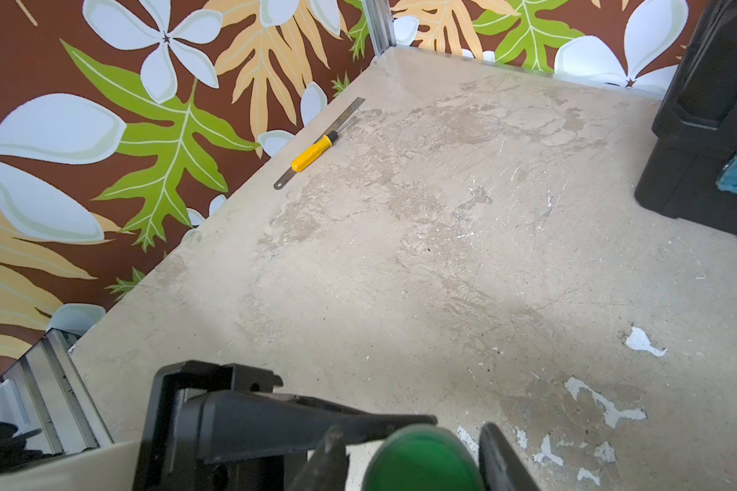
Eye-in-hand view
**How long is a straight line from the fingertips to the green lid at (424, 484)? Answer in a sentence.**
The gap is 1.4cm.

